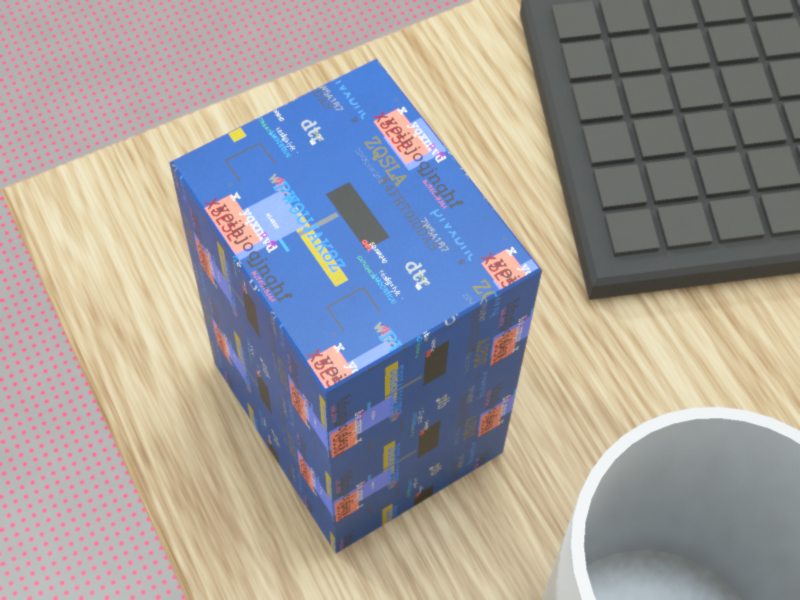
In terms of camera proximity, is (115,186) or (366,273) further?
(115,186)

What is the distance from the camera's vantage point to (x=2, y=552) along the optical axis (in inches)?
49.33

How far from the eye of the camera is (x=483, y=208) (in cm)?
37.7

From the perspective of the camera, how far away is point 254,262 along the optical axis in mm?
368

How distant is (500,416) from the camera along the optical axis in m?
0.447

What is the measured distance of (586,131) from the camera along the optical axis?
0.523 metres

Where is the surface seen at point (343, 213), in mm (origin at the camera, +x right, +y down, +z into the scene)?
(-15, -23, 376)

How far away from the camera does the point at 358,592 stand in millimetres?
458

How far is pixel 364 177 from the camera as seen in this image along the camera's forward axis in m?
0.381

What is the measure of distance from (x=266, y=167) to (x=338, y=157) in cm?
1.9

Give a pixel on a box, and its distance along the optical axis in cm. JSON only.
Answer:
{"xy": [357, 298], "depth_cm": 36.4}

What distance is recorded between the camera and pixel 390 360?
359 mm

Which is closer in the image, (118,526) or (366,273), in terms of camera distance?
(366,273)

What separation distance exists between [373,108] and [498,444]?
0.436 feet

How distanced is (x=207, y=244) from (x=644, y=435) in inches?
5.07

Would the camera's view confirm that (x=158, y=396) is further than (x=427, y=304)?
Yes

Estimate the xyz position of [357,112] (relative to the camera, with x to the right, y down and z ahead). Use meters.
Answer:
(-0.012, -0.051, 0.391)

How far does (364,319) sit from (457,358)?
3.6 cm
